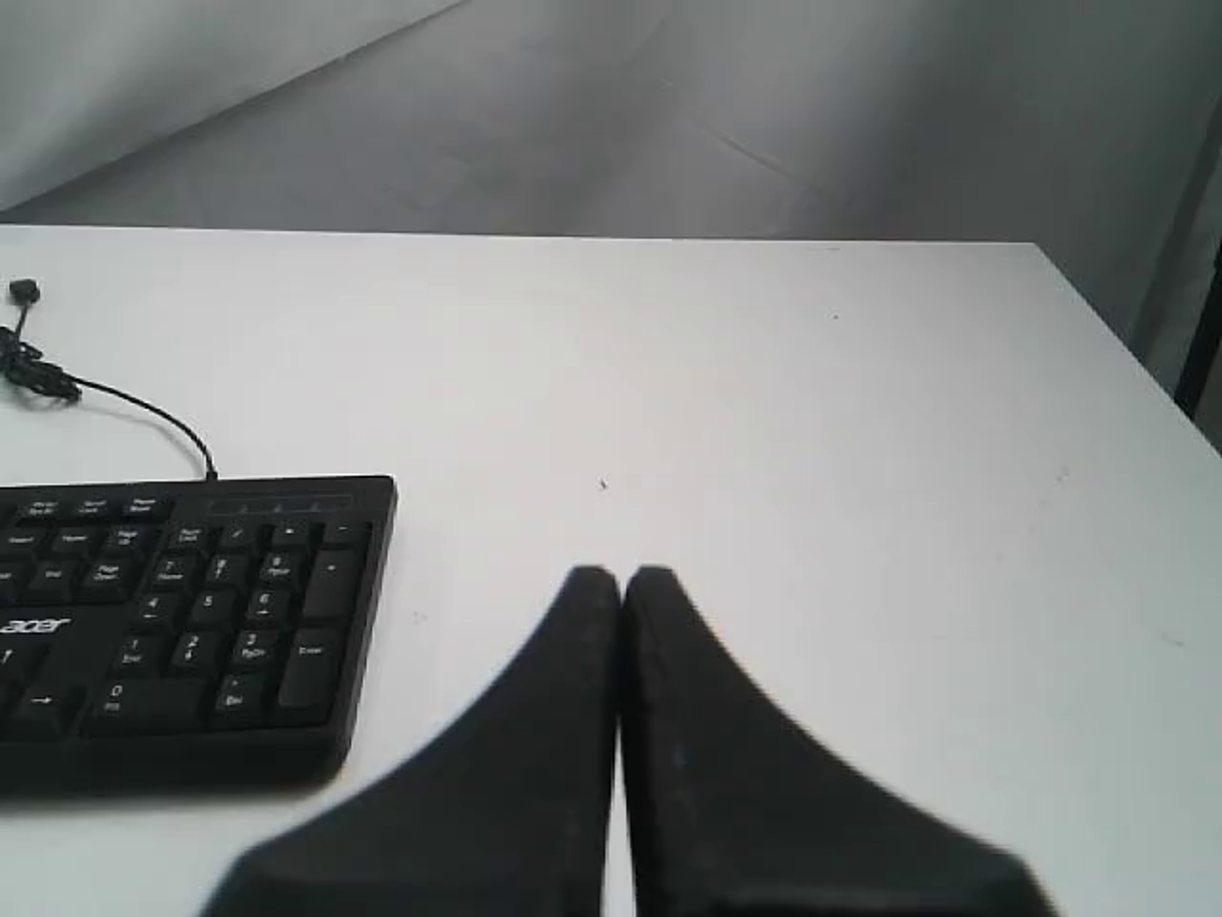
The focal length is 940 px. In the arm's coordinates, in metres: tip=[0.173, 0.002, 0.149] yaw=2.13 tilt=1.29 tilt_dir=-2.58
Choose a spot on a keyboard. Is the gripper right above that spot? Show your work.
Keyboard: at (210, 612)
Where the gripper would land: below the image
Gap right in the image ≈ -0.136 m
Gap up in the image ≈ 0.148 m
Image right, in the arm's axes = (cos(yaw), sin(yaw)) = (cos(2.13), sin(2.13)) = (-0.531, 0.848)
Image up, in the arm's axes = (-sin(yaw), cos(yaw)) = (-0.848, -0.531)
Move = gap right × image right + gap up × image up = -0.136 × (-0.531, 0.848) + 0.148 × (-0.848, -0.531) = (-0.053, -0.194) m
New position = tip + move = (0.173, 0.002) + (-0.053, -0.194) = (0.120, -0.192) m
Length of the move = √((-0.053)² + (-0.194)²) = 0.201 m
Lined up (within 0.02 m)? 0.201 ≥ 0.02, so no
